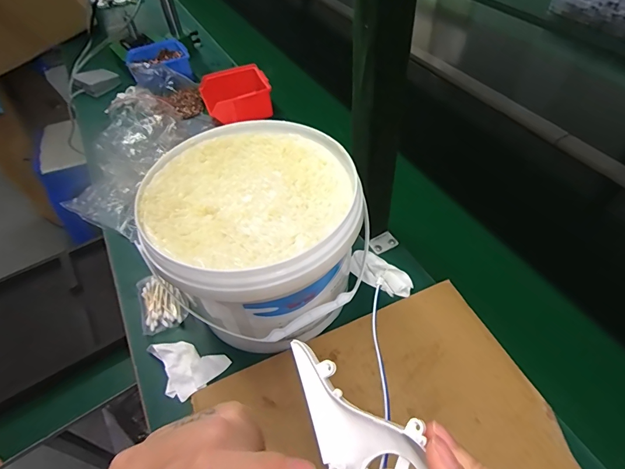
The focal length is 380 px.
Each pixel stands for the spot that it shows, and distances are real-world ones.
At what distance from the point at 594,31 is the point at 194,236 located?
1.28m

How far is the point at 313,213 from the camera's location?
1.296 ft

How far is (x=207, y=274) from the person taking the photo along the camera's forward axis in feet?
1.08

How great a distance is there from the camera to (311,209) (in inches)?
15.70

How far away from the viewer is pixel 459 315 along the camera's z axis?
0.47 meters

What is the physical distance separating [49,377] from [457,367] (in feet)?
2.37

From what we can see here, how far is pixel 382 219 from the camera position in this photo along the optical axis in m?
0.55

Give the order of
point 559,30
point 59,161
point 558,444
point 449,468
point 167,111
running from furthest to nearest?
point 59,161 → point 559,30 → point 167,111 → point 558,444 → point 449,468

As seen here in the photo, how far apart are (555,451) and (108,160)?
75.7 cm

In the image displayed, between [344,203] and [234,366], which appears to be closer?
[344,203]

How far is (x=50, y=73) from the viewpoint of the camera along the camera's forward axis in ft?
5.43

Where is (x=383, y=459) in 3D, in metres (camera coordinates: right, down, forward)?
(0.030, 0.095, 0.159)

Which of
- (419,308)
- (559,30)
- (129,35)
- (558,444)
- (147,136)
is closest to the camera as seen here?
(558,444)

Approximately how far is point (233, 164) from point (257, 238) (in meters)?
0.13

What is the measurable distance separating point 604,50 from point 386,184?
1030 millimetres

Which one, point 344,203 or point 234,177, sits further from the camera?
point 234,177

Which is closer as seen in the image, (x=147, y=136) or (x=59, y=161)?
(x=147, y=136)

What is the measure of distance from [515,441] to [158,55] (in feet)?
3.57

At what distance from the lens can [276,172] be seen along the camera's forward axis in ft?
1.42

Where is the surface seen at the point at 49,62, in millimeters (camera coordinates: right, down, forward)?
(-1097, -721, 1641)

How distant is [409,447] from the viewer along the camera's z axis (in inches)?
6.04

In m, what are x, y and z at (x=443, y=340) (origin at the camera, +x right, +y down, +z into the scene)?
(0.160, 0.129, 0.454)

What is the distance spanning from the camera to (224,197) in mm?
404
